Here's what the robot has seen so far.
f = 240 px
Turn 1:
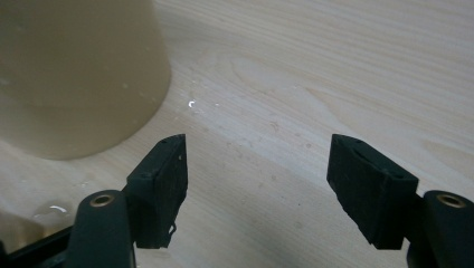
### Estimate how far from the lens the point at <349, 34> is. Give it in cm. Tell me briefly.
The depth is 22.3 centimeters.

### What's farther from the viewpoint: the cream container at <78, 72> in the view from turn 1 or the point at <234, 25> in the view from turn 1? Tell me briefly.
Probably the point at <234, 25> in the view from turn 1.

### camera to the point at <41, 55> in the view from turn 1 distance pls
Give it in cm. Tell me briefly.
10.0 centimeters.

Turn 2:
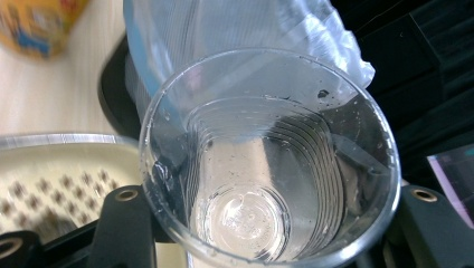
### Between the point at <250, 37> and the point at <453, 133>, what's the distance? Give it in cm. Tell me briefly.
Roughly 216.6 centimeters in a straight line.

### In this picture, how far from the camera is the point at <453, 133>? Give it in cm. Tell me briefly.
I'd estimate 171.0 centimeters.

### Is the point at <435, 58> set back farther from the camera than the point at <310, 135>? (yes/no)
yes

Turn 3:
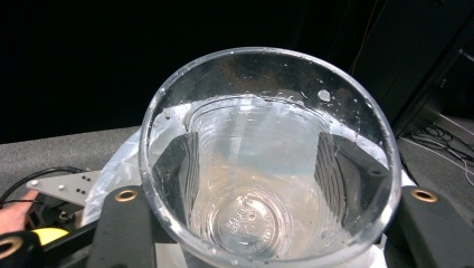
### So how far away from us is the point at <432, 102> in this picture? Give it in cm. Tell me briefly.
Somewhere near 149.3 centimeters.

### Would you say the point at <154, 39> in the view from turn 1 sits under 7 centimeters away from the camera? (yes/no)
no

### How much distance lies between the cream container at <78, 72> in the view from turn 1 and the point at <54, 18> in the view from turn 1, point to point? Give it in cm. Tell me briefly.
Roughly 2.7 centimeters in a straight line.

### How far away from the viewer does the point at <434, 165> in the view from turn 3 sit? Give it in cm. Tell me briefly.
The camera is 160.1 centimeters from the point at <434, 165> in the view from turn 3.

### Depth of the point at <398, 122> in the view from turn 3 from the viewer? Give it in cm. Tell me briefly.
152.6 centimeters or so.

